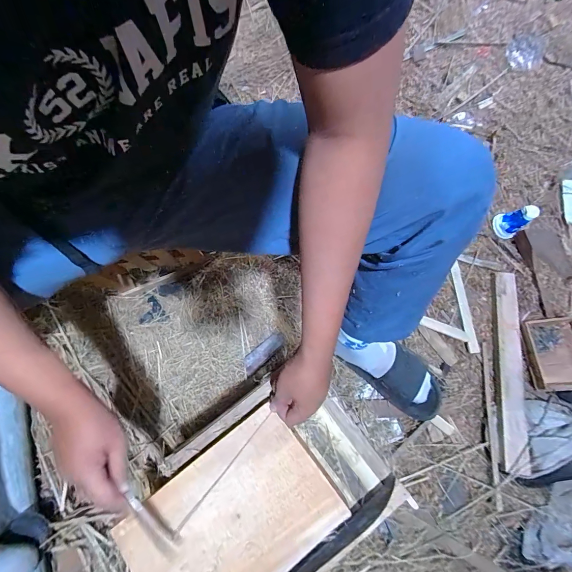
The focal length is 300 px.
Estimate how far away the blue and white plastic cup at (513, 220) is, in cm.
78.9
